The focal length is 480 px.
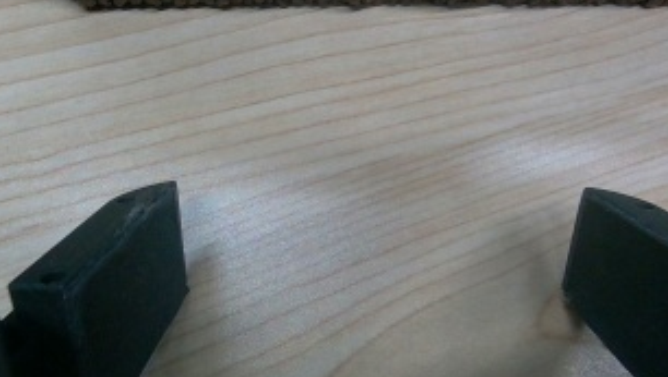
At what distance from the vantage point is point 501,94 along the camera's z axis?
12.3 cm

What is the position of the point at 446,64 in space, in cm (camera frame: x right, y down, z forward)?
(3.0, -3.3, 12.7)

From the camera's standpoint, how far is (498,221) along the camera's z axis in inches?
4.19

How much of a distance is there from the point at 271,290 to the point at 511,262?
0.052 meters

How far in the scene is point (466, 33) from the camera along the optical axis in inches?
5.21

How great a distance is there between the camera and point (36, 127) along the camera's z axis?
4.61 inches

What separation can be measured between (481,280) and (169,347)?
0.214 feet

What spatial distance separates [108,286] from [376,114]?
76mm

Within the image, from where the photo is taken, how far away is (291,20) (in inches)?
5.28

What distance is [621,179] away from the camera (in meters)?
0.112

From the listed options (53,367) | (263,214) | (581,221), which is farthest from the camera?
(263,214)

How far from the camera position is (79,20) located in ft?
0.440

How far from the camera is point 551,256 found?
0.103m

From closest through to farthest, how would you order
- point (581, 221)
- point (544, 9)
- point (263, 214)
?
1. point (581, 221)
2. point (263, 214)
3. point (544, 9)

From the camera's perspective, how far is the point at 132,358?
7.2 centimetres

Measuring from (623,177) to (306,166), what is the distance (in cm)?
7.5

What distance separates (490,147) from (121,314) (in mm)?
88

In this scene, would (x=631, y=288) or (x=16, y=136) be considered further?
(x=16, y=136)

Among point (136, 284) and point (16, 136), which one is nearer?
point (136, 284)

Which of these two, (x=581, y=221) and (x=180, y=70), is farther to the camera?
(x=180, y=70)

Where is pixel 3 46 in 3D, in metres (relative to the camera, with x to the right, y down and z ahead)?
(-0.091, -0.039, 0.130)

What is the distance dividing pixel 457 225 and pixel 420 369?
0.032 metres

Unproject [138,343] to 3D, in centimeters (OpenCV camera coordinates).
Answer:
(-3.1, 2.4, 7.4)
